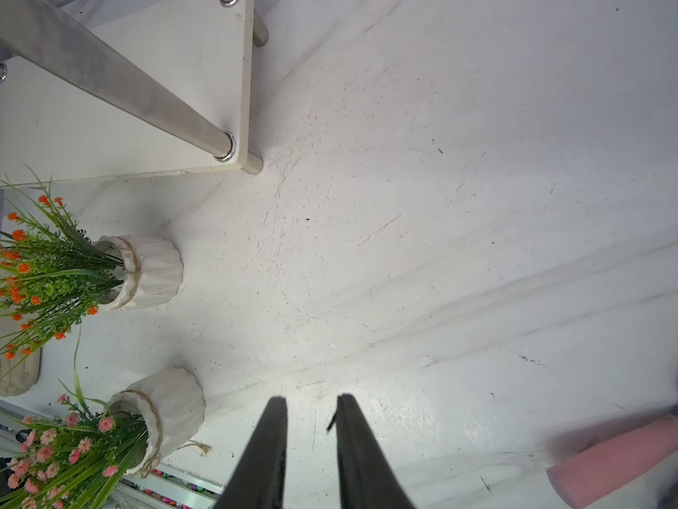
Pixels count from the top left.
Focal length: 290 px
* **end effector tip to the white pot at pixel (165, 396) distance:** 0.319 m
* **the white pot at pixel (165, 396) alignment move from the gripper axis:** left by 0.173 m, down by 0.210 m
